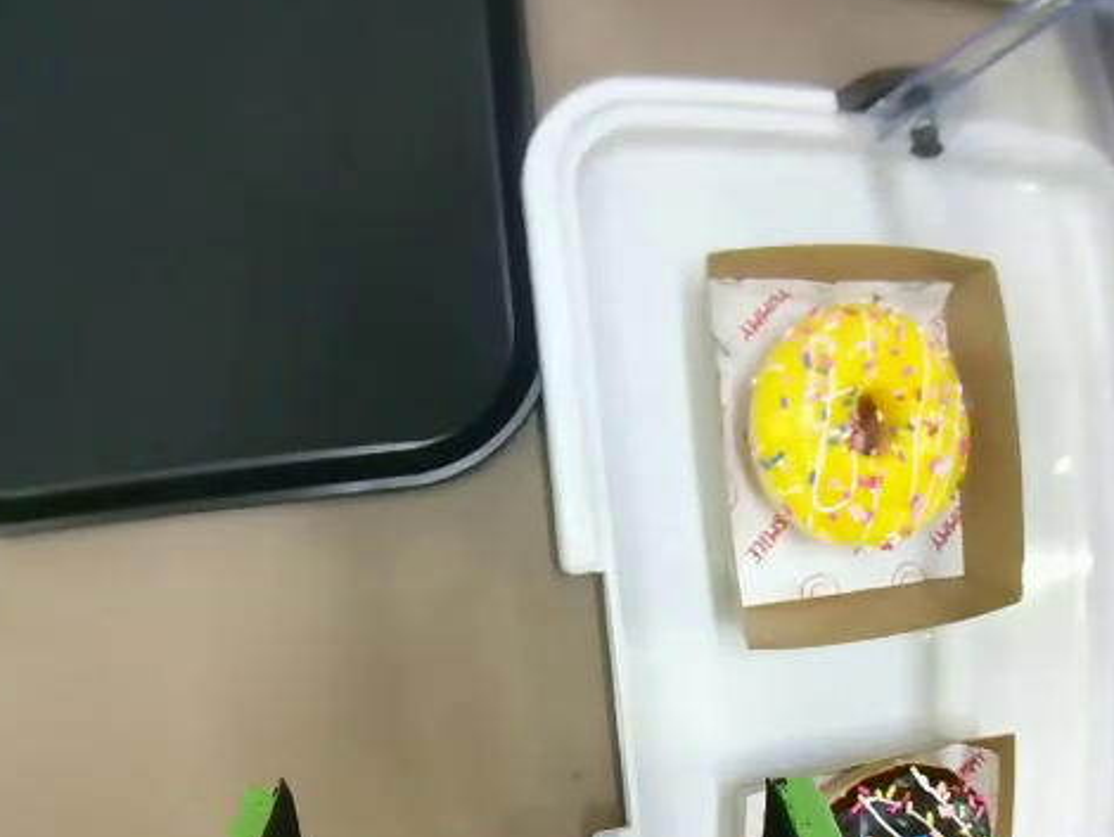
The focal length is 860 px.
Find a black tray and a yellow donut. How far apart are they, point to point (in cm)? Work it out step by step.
Black tray: pixel (209, 250), depth ≈ 28.6 cm
Yellow donut: pixel (856, 406), depth ≈ 30.0 cm
Gap across the image ≈ 24.6 cm
Depth gap = 30.0 - 28.6 = 1.4 cm
Total distance = √(gap across the image² + depth gap²) = √(24.6² + 1.4²) = 24.6 cm
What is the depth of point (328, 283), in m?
0.296
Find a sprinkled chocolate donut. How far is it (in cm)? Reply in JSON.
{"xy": [913, 821], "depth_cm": 30.9}
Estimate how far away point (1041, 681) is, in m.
0.368
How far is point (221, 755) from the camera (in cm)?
29.6
